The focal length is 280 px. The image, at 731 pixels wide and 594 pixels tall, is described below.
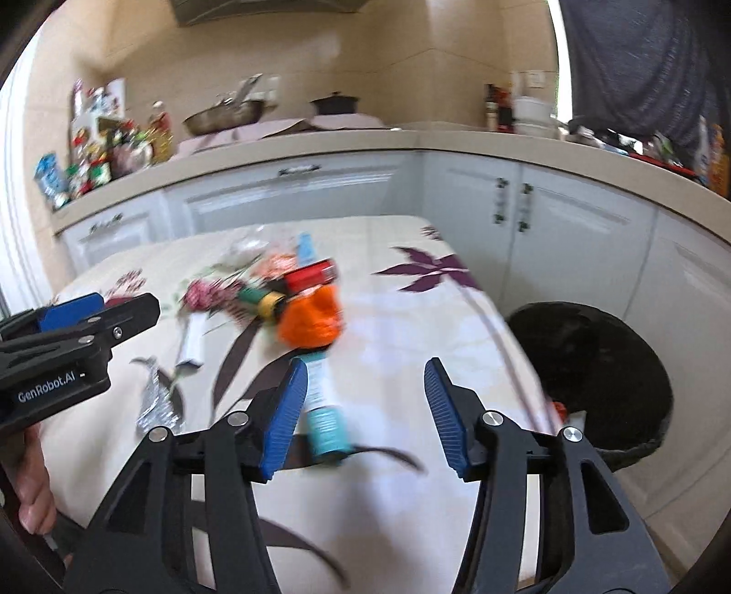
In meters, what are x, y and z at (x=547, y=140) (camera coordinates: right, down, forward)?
(0.370, -0.318, 0.427)

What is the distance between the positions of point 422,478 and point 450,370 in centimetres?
8.0

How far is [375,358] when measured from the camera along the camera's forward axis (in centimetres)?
19.4

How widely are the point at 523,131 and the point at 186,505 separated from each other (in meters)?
1.214

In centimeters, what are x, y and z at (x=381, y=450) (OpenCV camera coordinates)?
(0.8, 8.2, 13.2)

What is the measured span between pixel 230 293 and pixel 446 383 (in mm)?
223

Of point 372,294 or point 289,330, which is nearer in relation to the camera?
point 289,330

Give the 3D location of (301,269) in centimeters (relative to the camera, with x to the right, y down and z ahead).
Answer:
(-6.4, -2.5, 27.2)

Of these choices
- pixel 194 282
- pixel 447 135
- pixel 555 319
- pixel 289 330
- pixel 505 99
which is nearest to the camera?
pixel 289 330

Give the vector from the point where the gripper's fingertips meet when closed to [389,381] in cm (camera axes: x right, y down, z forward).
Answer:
(1.3, 1.9, 4.5)

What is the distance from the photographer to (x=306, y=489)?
112mm

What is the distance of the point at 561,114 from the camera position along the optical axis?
76.7 cm

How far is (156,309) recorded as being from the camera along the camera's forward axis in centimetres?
12.1

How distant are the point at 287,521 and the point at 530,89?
1.430 m

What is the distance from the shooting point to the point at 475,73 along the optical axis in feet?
2.704

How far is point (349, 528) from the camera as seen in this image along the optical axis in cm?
9.4

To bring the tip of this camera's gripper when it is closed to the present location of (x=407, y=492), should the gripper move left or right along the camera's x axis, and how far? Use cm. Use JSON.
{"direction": "right", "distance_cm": 1.9}

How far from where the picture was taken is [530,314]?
1.170ft

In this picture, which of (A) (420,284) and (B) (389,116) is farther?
(B) (389,116)

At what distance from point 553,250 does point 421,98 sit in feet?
2.576

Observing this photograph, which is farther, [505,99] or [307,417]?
[505,99]

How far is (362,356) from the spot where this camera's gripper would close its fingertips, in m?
0.067

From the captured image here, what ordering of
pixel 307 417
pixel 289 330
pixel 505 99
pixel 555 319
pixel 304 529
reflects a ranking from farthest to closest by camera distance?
pixel 505 99, pixel 555 319, pixel 289 330, pixel 307 417, pixel 304 529

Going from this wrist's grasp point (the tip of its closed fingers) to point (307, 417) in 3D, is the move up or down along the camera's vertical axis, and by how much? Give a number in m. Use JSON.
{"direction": "down", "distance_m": 0.032}

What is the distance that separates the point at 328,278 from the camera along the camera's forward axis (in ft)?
0.924

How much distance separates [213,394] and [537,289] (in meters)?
0.682

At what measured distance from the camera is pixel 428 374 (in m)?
0.113
